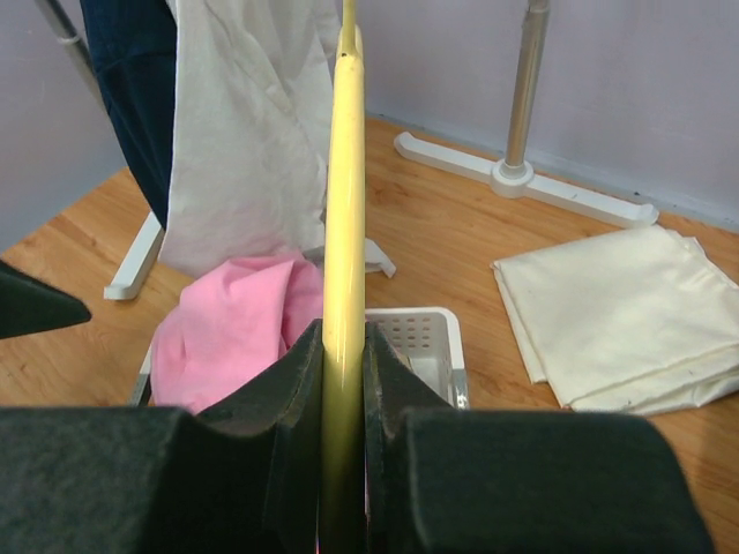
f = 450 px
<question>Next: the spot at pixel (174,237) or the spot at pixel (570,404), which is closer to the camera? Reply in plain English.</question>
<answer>The spot at pixel (174,237) is closer.</answer>
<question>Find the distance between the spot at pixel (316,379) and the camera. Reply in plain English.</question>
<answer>It's roughly 10.3 cm from the lens.</answer>
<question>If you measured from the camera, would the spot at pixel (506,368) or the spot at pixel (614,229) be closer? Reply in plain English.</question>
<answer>The spot at pixel (506,368) is closer.</answer>
